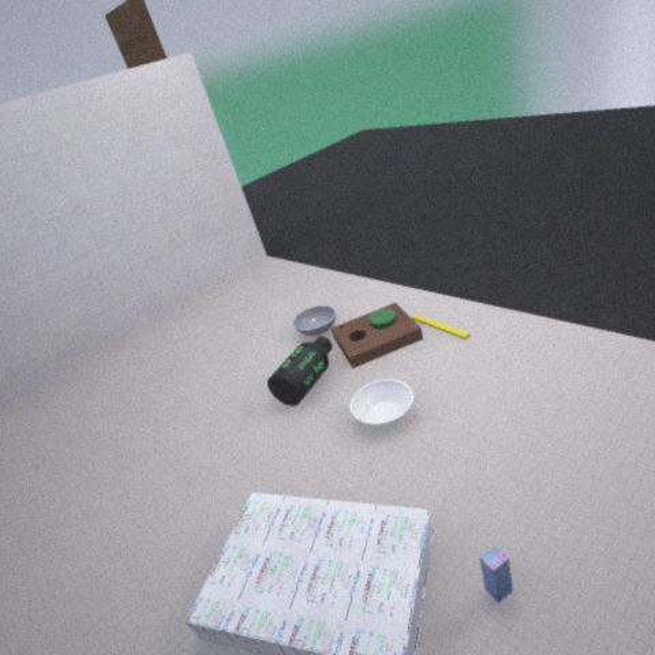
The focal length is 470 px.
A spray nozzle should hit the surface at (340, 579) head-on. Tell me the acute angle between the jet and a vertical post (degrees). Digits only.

0

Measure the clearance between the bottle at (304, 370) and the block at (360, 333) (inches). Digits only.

0.6

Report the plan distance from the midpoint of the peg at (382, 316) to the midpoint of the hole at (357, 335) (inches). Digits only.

2.1

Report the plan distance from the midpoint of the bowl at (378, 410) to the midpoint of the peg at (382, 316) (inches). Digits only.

7.9

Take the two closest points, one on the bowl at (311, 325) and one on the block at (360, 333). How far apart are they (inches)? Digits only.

0.5

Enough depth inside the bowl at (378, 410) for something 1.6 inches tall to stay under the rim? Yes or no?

no

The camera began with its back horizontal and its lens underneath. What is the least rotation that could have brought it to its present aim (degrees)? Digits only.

60

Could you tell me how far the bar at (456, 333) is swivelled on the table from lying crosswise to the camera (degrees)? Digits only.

53

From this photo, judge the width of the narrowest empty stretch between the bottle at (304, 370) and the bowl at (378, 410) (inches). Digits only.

3.1

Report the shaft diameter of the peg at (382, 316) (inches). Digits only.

1.8

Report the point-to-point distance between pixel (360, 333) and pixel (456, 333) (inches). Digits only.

6.3

